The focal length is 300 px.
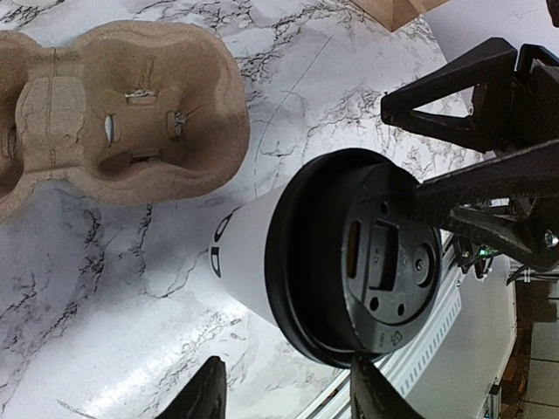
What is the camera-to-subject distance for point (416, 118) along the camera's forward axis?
0.134 meters

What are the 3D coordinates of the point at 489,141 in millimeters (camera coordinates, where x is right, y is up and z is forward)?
(118, 42, 139)

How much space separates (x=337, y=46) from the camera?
278 mm

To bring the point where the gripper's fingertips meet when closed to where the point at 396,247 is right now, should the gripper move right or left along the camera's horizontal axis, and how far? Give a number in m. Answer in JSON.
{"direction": "right", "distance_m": 0.040}

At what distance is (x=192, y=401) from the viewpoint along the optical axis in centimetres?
6.4

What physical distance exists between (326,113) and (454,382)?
0.464 m

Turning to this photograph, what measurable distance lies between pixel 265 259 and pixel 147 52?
0.440 ft

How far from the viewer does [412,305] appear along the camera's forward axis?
0.349ft

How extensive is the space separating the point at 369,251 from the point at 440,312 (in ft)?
1.113

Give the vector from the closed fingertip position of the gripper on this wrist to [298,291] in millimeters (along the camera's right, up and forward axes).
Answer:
(3, 29, -2)

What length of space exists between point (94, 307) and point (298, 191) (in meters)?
0.139

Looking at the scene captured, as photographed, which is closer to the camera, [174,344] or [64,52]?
[64,52]

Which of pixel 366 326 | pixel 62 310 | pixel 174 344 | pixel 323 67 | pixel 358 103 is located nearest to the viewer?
pixel 366 326

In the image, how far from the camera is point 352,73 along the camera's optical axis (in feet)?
0.937

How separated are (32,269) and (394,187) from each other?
18.9 centimetres

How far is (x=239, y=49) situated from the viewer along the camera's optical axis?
21.2 centimetres

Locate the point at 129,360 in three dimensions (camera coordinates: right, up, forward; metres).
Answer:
(-0.096, -0.089, 0.150)

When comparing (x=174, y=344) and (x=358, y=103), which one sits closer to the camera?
(x=174, y=344)

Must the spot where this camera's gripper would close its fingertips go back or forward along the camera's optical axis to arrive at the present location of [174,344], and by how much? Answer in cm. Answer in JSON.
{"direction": "forward", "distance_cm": 7.4}

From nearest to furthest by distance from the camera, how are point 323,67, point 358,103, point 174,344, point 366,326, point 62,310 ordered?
point 366,326, point 62,310, point 174,344, point 323,67, point 358,103

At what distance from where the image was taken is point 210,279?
0.185 metres

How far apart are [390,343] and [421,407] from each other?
13.76 inches

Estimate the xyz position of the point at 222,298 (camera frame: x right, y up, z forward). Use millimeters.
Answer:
(-42, -55, 189)

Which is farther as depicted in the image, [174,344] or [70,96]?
[174,344]

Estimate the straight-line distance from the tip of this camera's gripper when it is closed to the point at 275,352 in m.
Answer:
0.125

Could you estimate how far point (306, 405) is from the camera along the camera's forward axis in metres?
0.217

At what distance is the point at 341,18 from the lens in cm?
29.0
